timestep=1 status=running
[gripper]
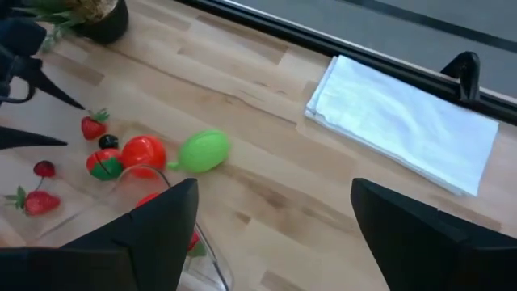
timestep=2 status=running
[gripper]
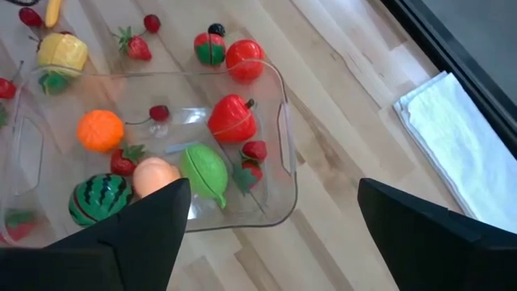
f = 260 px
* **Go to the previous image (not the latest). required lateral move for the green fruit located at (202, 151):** Left
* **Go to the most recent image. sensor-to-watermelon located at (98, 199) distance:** 26.6 centimeters
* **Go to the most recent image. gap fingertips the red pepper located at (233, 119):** 20.9 centimeters
